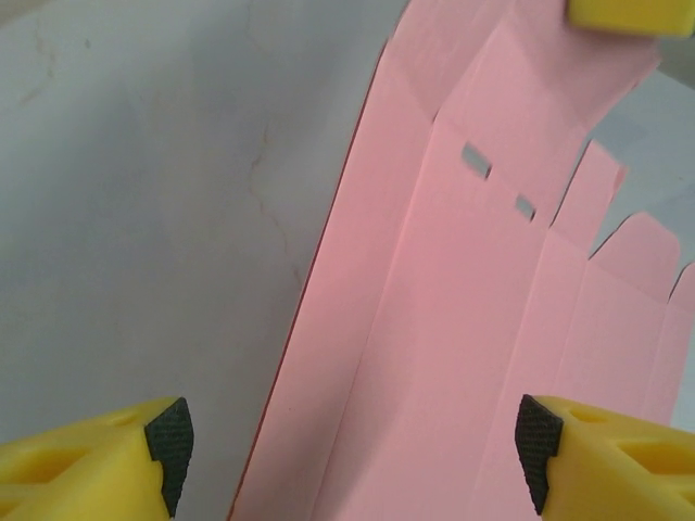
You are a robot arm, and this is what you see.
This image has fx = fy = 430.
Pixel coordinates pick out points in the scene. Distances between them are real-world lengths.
Please give distance of point <633, 290> from point <510, 167>. Tell me briefly.
Answer: 14.0 centimetres
Work out how far point <87, 440> is from the camera's viewpoint. Answer in a sentence.
Answer: I'd estimate 7.2 centimetres.
What's the camera depth reading for point <633, 290>? Answer in a sentence.
Answer: The camera is 24.1 centimetres from point <633, 290>.
Let me know the depth of point <542, 330>. Tell me briefly.
Answer: Roughly 19.1 centimetres from the viewpoint.
Measure the straight-line distance from point <633, 252> to point <148, 300>. Tell me briefly.
Answer: Estimated: 28.7 centimetres.
what's the real distance point <542, 330> to point <503, 211>
Tell me briefly.
Answer: Straight line: 6.6 centimetres.
quick check: point <503, 211> or point <148, 300> closer to cam? Tell me briefly.
Answer: Should be point <503, 211>.
